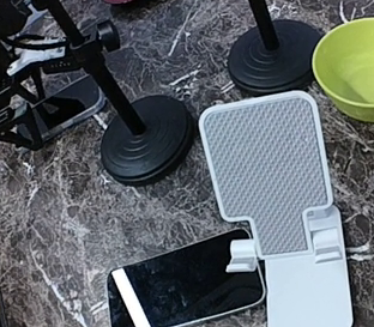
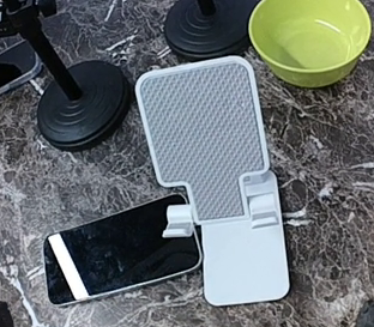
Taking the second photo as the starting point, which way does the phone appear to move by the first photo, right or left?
Right.
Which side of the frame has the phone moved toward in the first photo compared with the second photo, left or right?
Right.
